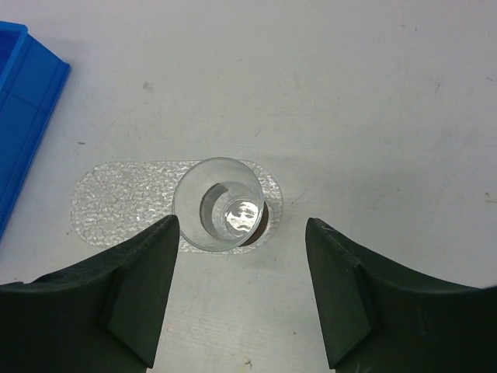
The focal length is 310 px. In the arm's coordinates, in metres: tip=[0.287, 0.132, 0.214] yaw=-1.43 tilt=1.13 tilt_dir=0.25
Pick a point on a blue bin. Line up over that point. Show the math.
Blue bin: at (33, 75)
Going straight down, the gripper lands at: (285, 247)
Gap right in the image ≈ -0.346 m
Gap up in the image ≈ 0.240 m
Image right, in the arm's axes = (cos(yaw), sin(yaw)) = (cos(-1.43), sin(-1.43)) = (0.140, -0.990)
Image up, in the arm's axes = (-sin(yaw), cos(yaw)) = (0.990, 0.140)
Move = gap right * image right + gap up * image up = -0.346 * (0.140, -0.990) + 0.240 * (0.990, 0.140) = (0.189, 0.376) m
Target = tip + move = (0.287, 0.132) + (0.189, 0.376) = (0.476, 0.508) m
Distance to move = sqrt(0.189^2 + 0.376^2) = 0.421 m
Lined up before moving (within 0.02 m)? 0.421 >= 0.02, so no
